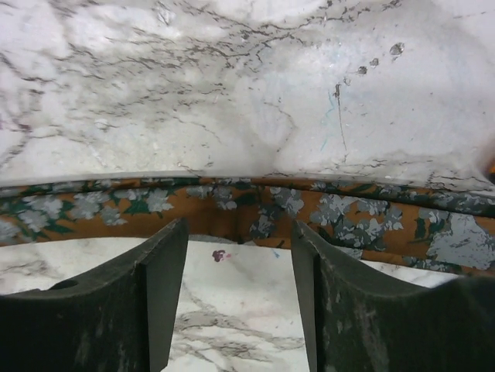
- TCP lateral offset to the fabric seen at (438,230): right by 5 in
